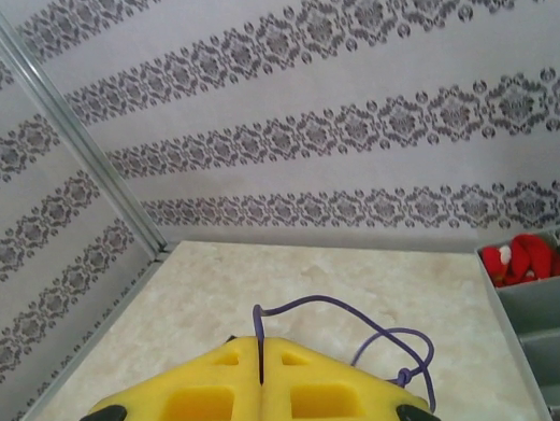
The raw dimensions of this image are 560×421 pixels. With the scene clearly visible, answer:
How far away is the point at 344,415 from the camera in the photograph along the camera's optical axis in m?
0.074

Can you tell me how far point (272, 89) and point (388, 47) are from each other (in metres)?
0.167

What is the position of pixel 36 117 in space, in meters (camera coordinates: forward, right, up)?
(0.774, -0.466, 0.177)

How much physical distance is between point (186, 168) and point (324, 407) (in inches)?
28.55

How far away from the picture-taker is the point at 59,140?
0.813 meters

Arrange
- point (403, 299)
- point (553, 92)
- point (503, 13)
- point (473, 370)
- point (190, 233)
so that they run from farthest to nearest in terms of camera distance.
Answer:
point (190, 233) > point (403, 299) > point (473, 370) > point (553, 92) > point (503, 13)

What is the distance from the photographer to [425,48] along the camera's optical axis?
445mm

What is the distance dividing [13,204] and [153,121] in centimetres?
30.5

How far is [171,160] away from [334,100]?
0.364 m

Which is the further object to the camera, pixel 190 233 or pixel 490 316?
pixel 190 233

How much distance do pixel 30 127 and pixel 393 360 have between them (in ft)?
2.420

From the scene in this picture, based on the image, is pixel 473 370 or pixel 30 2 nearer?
pixel 473 370

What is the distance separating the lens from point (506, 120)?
1.501 feet

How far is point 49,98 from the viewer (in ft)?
2.554

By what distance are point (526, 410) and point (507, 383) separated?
0.095 feet

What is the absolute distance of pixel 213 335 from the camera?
659 mm

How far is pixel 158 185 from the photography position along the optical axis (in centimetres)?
84.9

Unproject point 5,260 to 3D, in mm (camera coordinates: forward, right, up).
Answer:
(733, -495, -90)

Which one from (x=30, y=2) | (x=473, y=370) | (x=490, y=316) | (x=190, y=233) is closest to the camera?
(x=473, y=370)

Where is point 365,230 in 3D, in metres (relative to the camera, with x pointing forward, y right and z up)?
(0.665, 0.132, -0.031)

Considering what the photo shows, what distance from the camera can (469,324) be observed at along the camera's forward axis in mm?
504

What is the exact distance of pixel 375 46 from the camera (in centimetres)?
46.6
